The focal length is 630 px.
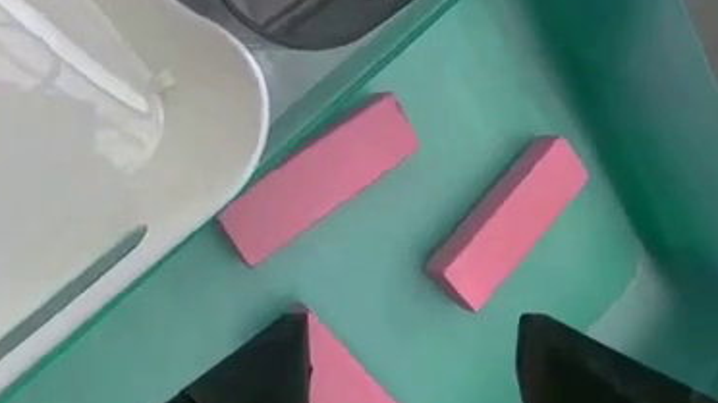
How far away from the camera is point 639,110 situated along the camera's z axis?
0.240m

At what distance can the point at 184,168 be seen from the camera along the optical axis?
165 mm

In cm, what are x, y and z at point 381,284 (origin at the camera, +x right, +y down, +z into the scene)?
(0.8, 3.2, 24.1)

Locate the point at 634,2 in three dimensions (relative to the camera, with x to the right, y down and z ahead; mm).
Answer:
(89, -64, 210)

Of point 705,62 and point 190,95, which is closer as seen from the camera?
point 190,95

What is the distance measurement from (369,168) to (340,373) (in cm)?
7.4

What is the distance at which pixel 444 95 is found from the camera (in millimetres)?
245

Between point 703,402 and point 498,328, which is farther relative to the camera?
point 498,328

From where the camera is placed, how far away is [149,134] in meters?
0.198

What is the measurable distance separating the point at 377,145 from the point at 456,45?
2.16 inches

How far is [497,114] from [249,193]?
4.27 inches

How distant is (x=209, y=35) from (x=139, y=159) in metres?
0.070

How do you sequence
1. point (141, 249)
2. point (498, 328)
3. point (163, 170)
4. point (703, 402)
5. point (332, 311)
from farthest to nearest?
point (498, 328), point (332, 311), point (163, 170), point (141, 249), point (703, 402)

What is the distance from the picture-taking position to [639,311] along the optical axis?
290mm

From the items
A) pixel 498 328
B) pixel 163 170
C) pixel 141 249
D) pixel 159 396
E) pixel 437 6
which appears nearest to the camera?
pixel 141 249

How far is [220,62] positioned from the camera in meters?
0.144

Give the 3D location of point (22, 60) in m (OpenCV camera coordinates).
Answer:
(-0.098, -0.041, 0.183)

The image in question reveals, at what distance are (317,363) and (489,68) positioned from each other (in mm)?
132

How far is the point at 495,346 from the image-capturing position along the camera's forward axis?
10.47 inches

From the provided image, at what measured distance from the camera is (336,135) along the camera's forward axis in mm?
217

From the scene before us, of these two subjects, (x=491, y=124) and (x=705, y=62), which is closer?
(x=705, y=62)

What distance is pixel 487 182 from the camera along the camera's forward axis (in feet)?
0.841

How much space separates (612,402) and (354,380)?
162 millimetres
